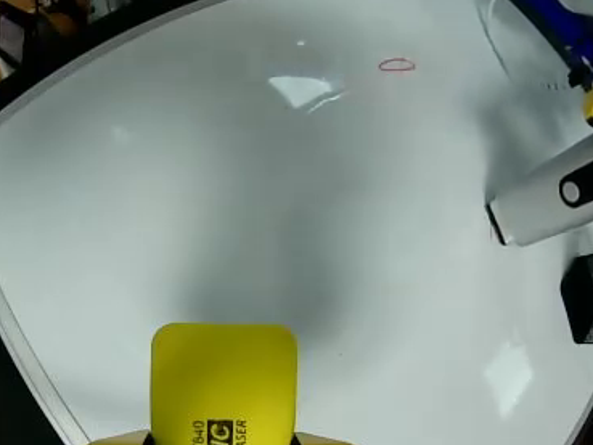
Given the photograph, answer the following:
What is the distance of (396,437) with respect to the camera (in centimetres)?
18.7

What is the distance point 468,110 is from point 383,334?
0.23 meters

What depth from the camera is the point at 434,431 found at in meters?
0.19

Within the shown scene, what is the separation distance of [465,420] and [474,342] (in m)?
0.06

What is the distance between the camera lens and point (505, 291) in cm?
24.1

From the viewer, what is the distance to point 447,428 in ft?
0.65

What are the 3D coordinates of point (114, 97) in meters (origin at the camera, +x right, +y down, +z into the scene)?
(-0.128, -0.102, 0.218)

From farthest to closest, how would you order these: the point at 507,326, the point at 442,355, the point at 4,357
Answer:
the point at 507,326 > the point at 442,355 > the point at 4,357

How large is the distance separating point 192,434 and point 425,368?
17.7 centimetres

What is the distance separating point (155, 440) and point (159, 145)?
186 mm

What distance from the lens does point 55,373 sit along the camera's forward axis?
0.15m

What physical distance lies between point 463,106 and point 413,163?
0.11 meters

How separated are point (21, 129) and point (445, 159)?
339 millimetres

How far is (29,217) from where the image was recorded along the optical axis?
6.99 inches

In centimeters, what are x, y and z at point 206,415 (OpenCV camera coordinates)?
(-2.5, 5.6, 8.4)

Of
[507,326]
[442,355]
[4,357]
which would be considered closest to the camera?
[4,357]

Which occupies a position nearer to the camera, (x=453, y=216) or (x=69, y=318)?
(x=69, y=318)

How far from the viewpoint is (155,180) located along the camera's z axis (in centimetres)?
20.4

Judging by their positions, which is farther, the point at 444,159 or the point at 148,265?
the point at 444,159

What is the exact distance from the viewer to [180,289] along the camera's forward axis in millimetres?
186

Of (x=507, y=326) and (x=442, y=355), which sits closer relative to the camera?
(x=442, y=355)

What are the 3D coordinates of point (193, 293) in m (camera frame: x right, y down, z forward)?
(-0.060, 0.041, 0.187)

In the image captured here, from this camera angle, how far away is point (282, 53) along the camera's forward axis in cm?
26.0
